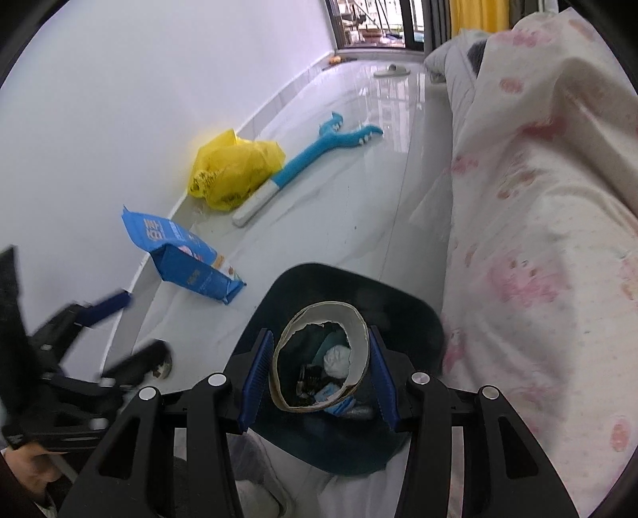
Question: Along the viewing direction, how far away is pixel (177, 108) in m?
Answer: 0.607 m.

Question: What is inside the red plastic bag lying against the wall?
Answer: The bag by the wall is yellow, not red.

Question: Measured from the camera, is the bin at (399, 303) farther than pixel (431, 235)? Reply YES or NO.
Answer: NO.

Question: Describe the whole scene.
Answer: The view looks down on a shiny, pale marble-look floor between a white wall and a bed with pink-patterned bedding. A black gripper with blue pads holds a ring-shaped roll above a dark bin, while a blue packet, a yellow bag and a blue tool with a white handle lie on the floor. At the far end, a glass door or window lets in daylight beside grey and yellow curtains.

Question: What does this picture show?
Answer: A gripper holds a roll of tape over a dark bin in a narrow space between a white wall and a bed.

